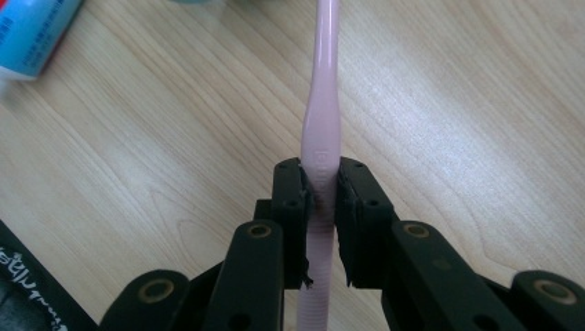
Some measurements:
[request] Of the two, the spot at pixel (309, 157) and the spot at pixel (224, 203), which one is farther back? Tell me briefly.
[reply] It's the spot at pixel (224, 203).
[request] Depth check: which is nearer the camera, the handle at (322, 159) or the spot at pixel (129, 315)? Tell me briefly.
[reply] the spot at pixel (129, 315)
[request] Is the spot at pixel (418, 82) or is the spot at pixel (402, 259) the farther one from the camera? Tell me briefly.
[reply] Farther: the spot at pixel (418, 82)
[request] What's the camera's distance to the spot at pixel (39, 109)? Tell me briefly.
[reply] It's about 20.7 centimetres away.
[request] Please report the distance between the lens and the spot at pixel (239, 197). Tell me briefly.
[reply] The spot at pixel (239, 197) sits about 19.3 centimetres away.
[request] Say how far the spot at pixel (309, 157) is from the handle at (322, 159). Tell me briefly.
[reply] Approximately 0.4 centimetres.
